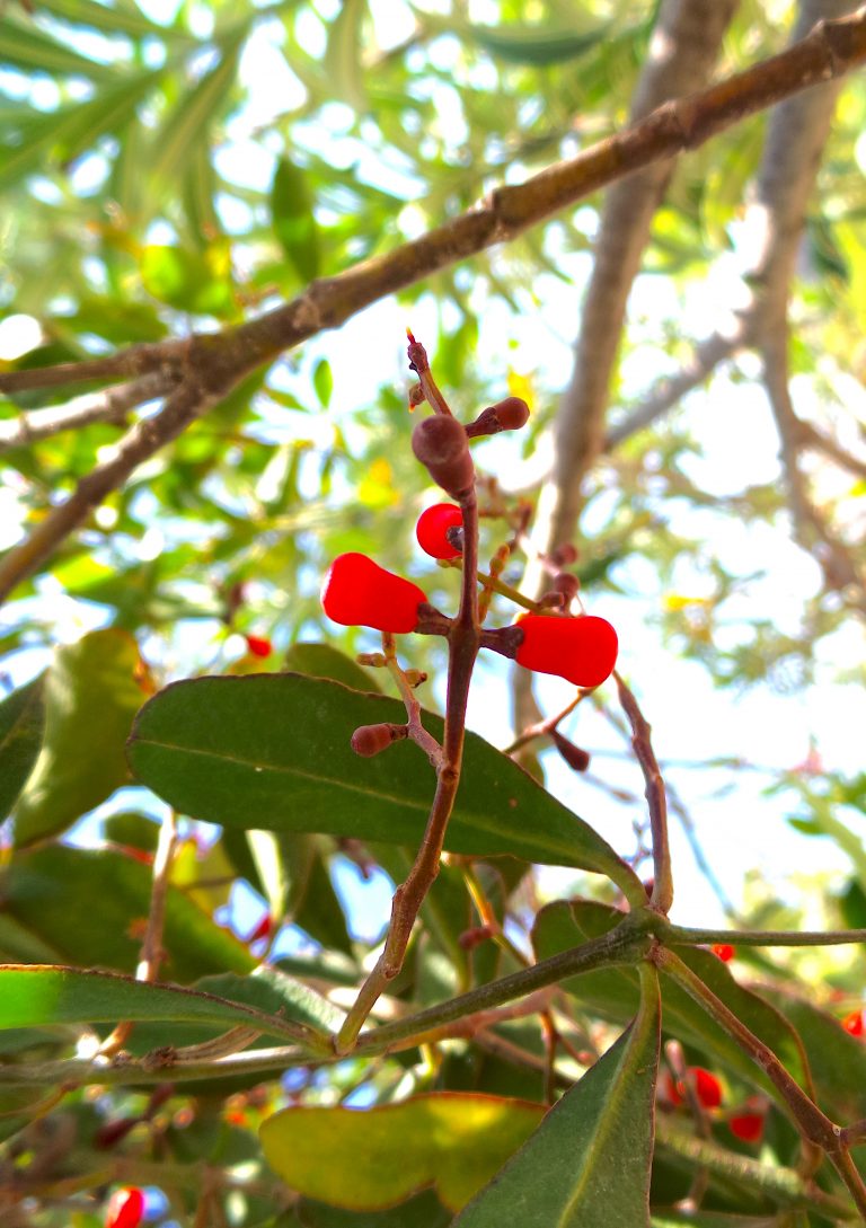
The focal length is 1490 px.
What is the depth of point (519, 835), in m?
0.16
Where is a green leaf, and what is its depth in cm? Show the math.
Position in the image: (332, 785)
Edges: (137, 722), (642, 884)
Apparent size = √((642 - 137)² + (884 - 722)²) = 530 px
Real size ≈ 5.6 cm
Distance = focal length × real size / apparent size = 1490 × 5.6 / 530 = 15.7 cm
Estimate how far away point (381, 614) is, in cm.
14.1
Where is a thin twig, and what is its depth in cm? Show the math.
Position in the image: (652, 802)
Edges: (616, 672), (670, 910)
Apparent size = √((670 - 616)² + (910 - 672)²) = 244 px
Real size ≈ 2.6 cm
Distance = focal length × real size / apparent size = 1490 × 2.6 / 244 = 15.9 cm
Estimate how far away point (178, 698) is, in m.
0.16
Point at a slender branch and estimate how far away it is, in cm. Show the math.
Position in the image: (448, 757)
Edges: (344, 1051), (423, 349)
Apparent size = √((423 - 344)² + (1051 - 349)²) = 706 px
Real size ≈ 6.2 cm
Distance = focal length × real size / apparent size = 1490 × 6.2 / 706 = 13.1 cm
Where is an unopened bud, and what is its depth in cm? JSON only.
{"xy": [444, 453], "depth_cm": 11.8}
